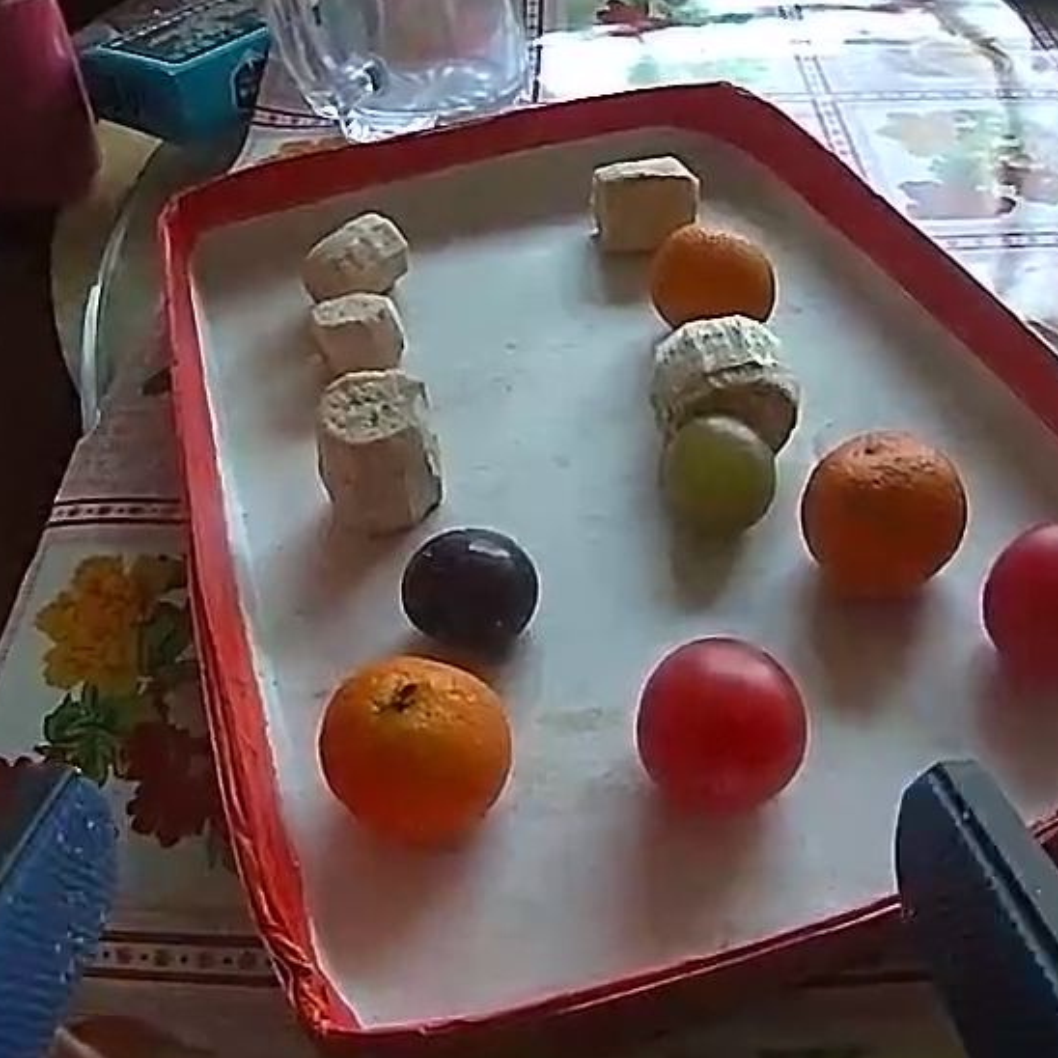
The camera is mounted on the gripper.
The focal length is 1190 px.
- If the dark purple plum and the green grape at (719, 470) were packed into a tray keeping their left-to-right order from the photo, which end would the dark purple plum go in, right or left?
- left
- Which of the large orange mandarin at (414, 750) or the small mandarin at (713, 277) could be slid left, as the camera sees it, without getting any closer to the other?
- the large orange mandarin
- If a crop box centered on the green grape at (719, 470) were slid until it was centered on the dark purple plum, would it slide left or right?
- left
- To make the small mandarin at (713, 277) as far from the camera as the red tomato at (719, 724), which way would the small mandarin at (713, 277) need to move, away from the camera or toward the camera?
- toward the camera
